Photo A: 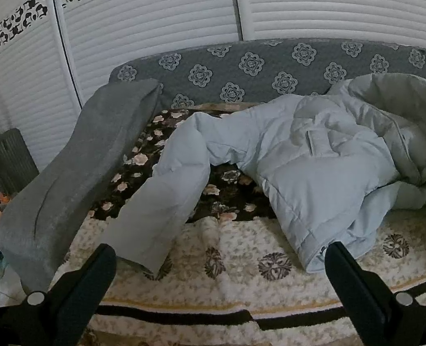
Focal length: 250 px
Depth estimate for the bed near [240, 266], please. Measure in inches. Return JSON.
{"value_in": 14}

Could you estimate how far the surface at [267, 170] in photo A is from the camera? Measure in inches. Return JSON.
{"value_in": 18}

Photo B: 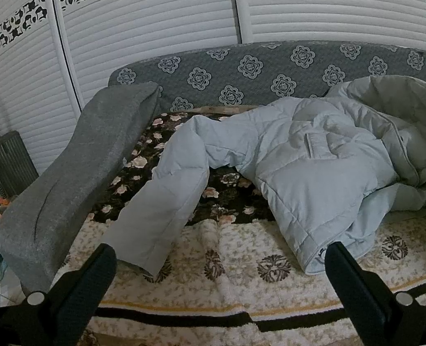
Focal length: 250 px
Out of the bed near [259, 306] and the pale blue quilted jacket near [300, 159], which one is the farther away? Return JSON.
{"value": "pale blue quilted jacket"}

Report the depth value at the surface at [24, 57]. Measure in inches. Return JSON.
{"value_in": 50}

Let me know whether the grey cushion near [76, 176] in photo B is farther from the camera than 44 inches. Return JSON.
{"value": false}

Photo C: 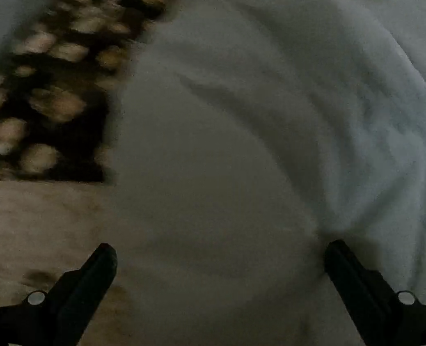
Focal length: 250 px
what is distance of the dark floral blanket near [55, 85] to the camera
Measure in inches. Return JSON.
{"value_in": 8}

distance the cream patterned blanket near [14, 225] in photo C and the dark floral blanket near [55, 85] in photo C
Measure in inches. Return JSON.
{"value_in": 6}

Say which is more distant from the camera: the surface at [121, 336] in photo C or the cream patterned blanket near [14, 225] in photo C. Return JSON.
{"value": "cream patterned blanket near [14, 225] in photo C"}

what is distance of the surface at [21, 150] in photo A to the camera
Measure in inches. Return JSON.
{"value_in": 60}

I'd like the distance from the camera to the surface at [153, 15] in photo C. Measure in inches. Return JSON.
{"value_in": 11}

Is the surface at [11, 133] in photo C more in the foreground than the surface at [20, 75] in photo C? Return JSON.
{"value": true}

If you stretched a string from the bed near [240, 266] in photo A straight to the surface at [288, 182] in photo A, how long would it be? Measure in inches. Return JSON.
{"value_in": 6}

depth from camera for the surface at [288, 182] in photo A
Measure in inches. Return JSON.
{"value_in": 16}

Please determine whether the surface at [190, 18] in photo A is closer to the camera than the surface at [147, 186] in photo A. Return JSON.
{"value": false}

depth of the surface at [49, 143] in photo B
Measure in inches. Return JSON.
{"value_in": 65}

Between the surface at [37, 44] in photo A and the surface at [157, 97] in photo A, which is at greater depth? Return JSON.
{"value": "surface at [37, 44] in photo A"}

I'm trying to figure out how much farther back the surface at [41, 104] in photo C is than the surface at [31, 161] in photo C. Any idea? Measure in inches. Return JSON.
{"value_in": 1}

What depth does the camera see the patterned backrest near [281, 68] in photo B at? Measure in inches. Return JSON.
{"value_in": 34}

